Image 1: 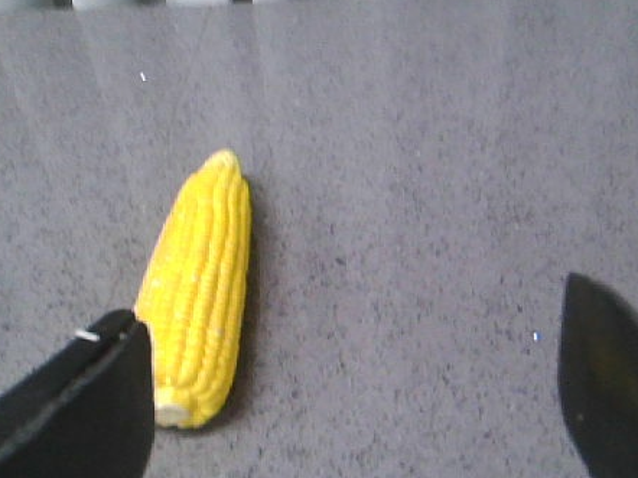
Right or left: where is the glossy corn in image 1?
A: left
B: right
A
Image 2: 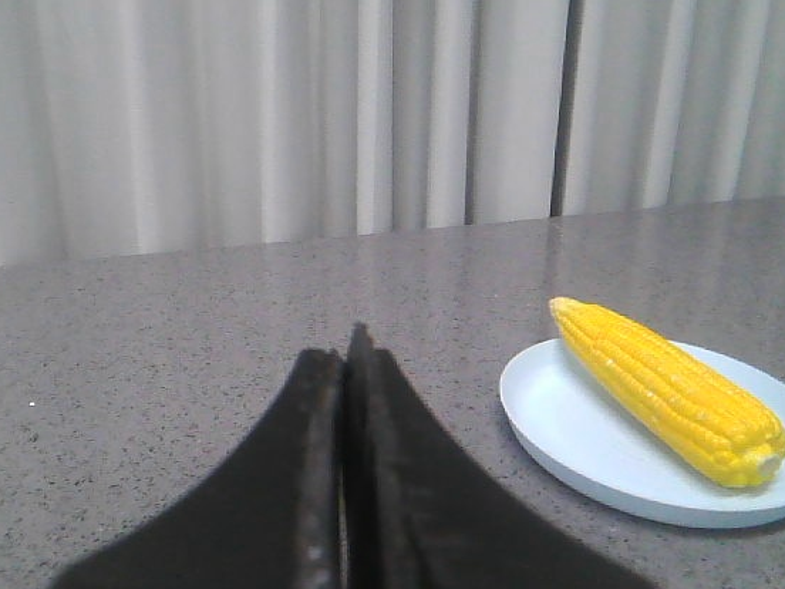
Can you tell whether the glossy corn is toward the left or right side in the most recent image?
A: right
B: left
A
